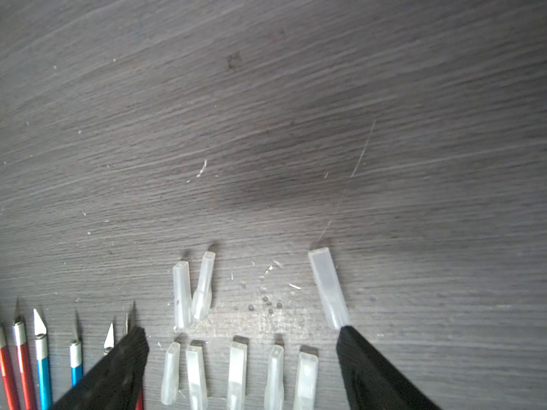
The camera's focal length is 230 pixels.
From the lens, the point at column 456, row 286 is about 128mm away.
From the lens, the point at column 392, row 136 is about 124mm away.
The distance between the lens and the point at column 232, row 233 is 146mm.
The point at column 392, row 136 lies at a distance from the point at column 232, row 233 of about 102mm.
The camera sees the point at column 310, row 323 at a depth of 145mm.
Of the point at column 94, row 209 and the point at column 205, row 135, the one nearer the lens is the point at column 205, row 135.
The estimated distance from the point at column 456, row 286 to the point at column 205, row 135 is 157mm.
